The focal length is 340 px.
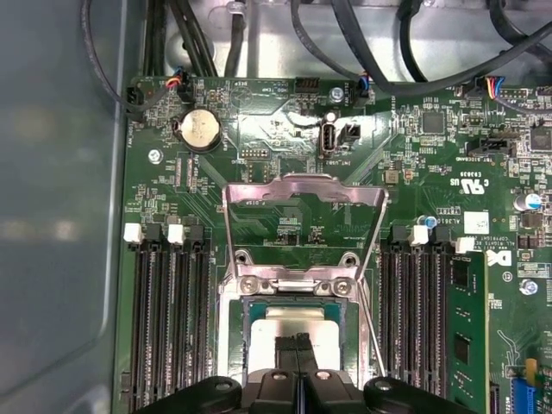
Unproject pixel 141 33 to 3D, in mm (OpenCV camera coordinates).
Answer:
(-77, -103, 197)

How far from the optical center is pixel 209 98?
182mm

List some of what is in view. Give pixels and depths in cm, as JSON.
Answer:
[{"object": "motherboard", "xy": [260, 121], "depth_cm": 18.1}]

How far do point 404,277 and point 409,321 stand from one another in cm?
2.2

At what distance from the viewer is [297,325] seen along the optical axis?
16.5 centimetres

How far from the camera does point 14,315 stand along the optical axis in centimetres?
10.8

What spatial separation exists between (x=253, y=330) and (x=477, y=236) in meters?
0.125

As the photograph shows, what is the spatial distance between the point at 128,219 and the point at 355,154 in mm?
123

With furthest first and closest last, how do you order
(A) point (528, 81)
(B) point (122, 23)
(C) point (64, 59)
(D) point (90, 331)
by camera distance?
(A) point (528, 81)
(B) point (122, 23)
(D) point (90, 331)
(C) point (64, 59)

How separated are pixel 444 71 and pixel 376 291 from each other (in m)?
0.133

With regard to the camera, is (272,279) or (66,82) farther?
(272,279)

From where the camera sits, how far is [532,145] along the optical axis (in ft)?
0.591

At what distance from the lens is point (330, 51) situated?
19.9cm

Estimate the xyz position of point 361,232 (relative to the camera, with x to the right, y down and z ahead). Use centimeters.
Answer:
(4.5, 1.1, 17.7)

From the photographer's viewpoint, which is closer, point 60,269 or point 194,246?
point 60,269

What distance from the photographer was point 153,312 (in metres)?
0.170

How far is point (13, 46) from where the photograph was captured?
0.343 ft

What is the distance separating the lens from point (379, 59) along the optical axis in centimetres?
19.8
